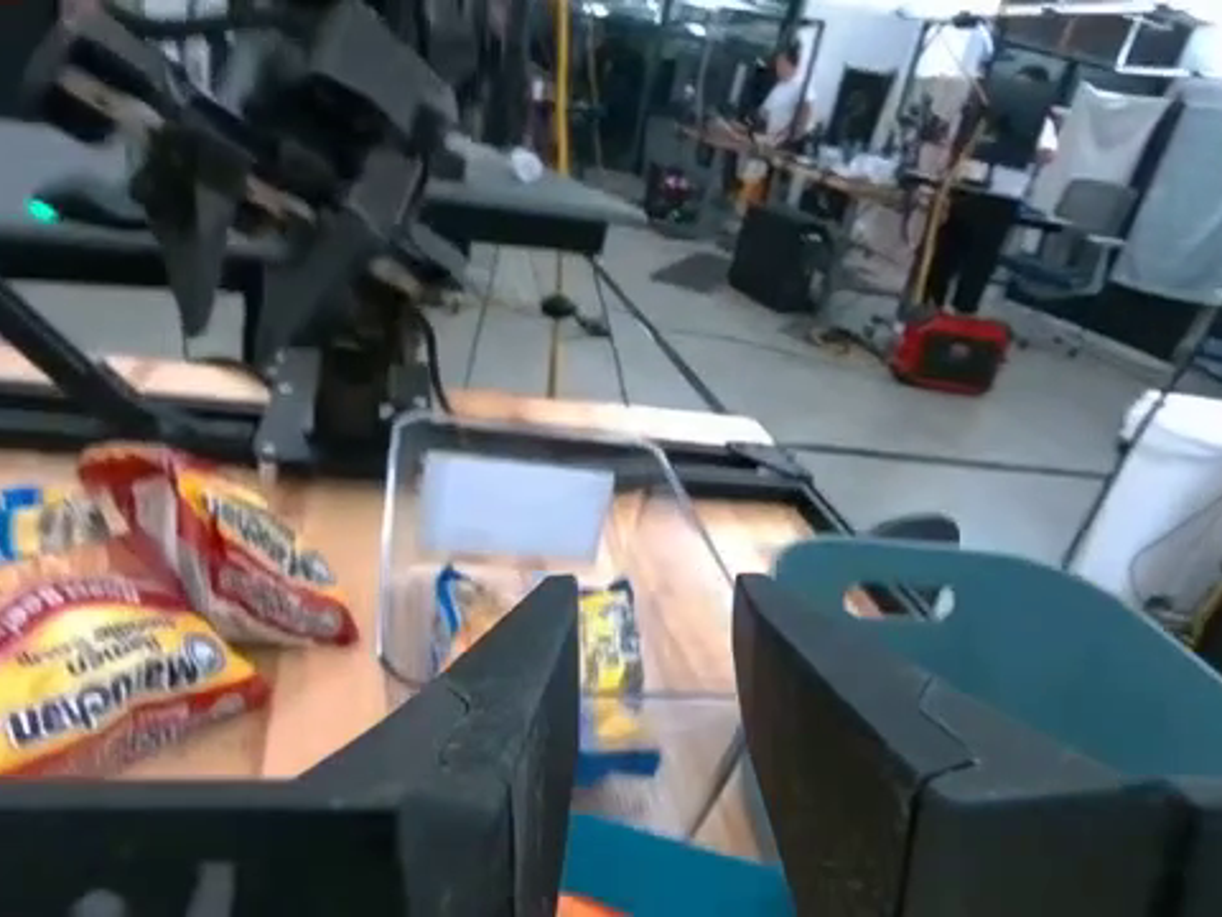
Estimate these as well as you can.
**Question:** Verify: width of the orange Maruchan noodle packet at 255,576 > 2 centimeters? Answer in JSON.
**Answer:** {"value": true}

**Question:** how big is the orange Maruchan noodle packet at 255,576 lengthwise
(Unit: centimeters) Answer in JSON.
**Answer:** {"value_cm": 13.7}

